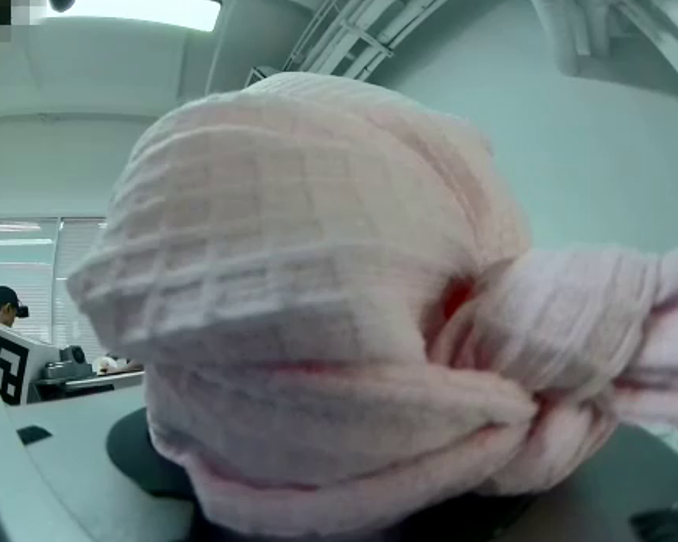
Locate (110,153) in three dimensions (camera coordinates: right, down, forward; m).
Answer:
(-2.280, -1.139, 1.565)

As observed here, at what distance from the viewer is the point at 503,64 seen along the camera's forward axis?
962 mm

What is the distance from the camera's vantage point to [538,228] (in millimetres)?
1011

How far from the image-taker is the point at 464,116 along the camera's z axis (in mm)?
1228

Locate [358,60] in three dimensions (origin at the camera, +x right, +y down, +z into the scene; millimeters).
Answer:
(155, -1355, 1194)

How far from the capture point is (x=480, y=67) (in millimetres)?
1075

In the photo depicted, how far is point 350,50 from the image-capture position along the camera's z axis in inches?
48.56

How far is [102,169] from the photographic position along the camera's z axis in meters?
1.534

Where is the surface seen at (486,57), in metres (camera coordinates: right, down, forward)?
(0.969, -1.307, 1.021)

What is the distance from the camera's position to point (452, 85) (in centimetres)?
124.2

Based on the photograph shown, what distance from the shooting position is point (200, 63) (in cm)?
143.4

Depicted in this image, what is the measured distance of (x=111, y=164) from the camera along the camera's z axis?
1592mm
